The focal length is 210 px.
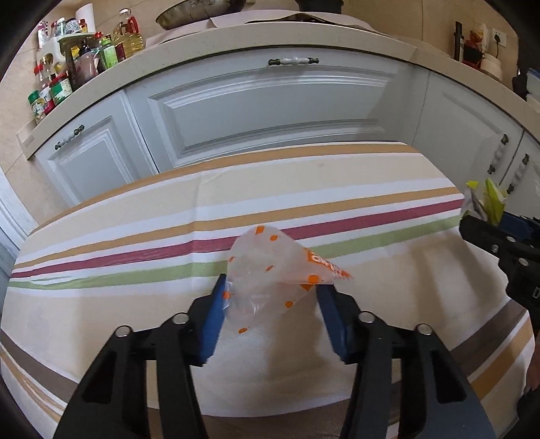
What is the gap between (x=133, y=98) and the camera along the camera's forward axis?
32.6cm

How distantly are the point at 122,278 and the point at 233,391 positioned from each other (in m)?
0.123

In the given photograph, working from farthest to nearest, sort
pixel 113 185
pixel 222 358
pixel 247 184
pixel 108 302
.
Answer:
pixel 113 185
pixel 247 184
pixel 108 302
pixel 222 358

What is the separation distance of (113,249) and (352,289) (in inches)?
8.07

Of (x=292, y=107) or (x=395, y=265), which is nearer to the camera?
(x=395, y=265)

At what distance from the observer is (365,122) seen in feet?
1.763

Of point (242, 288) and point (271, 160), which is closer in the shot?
point (242, 288)

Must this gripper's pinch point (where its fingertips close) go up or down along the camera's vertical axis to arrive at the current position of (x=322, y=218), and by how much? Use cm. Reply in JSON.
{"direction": "up", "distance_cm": 4.1}

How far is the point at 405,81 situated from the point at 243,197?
65.9 cm

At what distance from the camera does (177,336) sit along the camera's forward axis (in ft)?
0.212

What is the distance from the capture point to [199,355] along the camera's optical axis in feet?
0.211

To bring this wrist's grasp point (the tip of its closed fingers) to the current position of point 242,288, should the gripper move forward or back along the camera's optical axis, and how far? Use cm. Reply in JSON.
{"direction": "back", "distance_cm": 2.4}

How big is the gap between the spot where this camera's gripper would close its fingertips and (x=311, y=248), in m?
0.036

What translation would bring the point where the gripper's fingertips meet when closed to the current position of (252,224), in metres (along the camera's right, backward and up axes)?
(-0.015, -0.031, 0.037)

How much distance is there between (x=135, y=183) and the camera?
0.717ft

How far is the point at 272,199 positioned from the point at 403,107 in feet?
2.149

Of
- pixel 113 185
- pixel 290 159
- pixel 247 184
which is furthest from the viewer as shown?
pixel 113 185

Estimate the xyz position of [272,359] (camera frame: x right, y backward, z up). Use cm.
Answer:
(0.0, -9.7, -7.3)

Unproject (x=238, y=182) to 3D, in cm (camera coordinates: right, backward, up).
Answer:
(-3.3, -19.6, 4.2)

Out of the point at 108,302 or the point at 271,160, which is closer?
the point at 108,302

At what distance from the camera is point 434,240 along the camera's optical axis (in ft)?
0.445

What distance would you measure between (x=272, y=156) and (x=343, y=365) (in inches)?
8.10

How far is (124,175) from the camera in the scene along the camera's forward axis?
1.481ft

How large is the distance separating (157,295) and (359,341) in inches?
5.07

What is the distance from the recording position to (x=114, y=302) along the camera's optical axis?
0.393ft

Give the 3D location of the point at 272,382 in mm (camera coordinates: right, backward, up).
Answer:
(0, -89, -83)

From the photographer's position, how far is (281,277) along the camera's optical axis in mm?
102
